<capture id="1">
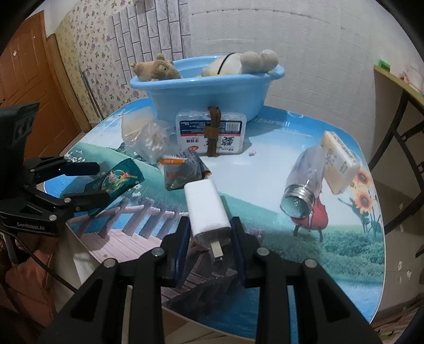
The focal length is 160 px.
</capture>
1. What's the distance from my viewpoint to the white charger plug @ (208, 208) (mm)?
About 105mm
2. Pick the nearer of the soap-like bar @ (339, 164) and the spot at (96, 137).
The soap-like bar @ (339, 164)
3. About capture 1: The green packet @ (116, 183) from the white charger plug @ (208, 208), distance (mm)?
About 126mm
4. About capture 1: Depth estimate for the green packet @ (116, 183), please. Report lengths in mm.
About 169mm
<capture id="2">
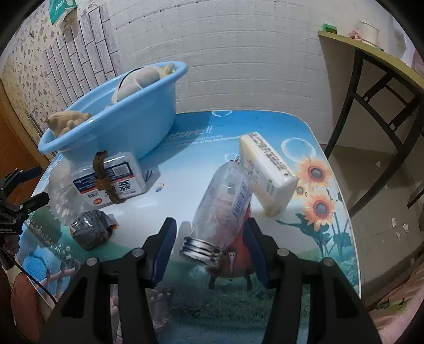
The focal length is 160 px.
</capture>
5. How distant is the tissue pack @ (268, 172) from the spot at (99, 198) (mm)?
About 170mm
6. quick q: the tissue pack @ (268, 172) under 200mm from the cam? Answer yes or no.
Yes
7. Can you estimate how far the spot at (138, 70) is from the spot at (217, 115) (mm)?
About 147mm
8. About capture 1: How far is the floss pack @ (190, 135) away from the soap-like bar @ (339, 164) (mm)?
About 171mm
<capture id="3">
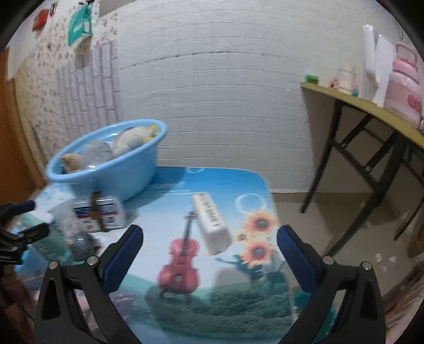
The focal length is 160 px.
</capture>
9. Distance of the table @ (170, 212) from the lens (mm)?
About 238mm
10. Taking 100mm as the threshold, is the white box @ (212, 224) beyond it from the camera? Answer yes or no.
Yes
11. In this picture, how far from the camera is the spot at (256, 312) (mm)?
About 115mm
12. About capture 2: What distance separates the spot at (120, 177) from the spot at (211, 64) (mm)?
About 656mm
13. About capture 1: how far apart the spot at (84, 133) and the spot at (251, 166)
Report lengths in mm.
About 2176mm
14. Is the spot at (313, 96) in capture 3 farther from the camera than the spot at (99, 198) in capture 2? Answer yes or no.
Yes
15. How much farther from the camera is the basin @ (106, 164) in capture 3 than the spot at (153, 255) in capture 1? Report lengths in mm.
97mm
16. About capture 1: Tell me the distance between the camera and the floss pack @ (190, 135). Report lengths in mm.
About 180mm
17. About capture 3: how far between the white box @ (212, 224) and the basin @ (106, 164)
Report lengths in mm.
About 144mm
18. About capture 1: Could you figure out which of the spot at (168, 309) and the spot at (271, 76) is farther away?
The spot at (271, 76)
